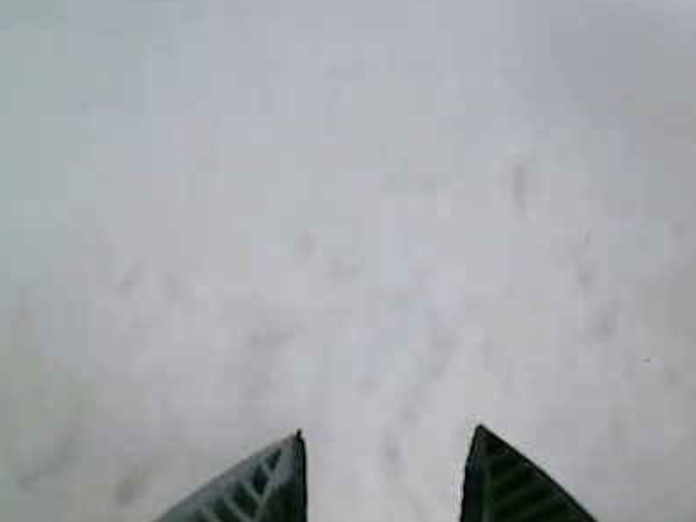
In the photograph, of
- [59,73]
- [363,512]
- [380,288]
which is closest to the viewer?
[363,512]

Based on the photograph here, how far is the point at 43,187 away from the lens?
0.754 feet

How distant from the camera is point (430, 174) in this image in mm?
217

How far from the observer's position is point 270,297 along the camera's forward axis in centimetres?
20.7

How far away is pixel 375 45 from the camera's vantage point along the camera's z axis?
0.238 meters

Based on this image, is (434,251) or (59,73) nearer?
(434,251)

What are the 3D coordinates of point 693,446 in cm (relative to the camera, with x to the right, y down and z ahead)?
(7.7, 4.1, 18.0)

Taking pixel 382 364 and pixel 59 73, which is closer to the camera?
pixel 382 364

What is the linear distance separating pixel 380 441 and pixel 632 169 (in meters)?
0.096

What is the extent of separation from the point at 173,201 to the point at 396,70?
73 millimetres

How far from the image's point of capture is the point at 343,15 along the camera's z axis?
9.62 inches

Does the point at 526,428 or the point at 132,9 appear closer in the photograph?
the point at 526,428

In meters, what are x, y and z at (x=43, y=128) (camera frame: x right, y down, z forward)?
(-0.090, -0.039, 0.239)

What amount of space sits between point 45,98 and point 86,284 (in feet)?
0.218

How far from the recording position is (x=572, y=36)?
23.0 centimetres

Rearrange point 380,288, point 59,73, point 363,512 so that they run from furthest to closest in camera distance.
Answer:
point 59,73 → point 380,288 → point 363,512

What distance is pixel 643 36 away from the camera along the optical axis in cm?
22.7

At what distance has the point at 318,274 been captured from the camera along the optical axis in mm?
208

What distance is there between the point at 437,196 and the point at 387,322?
3.8 cm

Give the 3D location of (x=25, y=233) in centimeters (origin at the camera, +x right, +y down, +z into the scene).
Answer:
(-8.9, -0.8, 22.3)

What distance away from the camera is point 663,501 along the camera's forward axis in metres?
0.175

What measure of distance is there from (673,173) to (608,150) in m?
0.017

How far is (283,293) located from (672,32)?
0.128 m
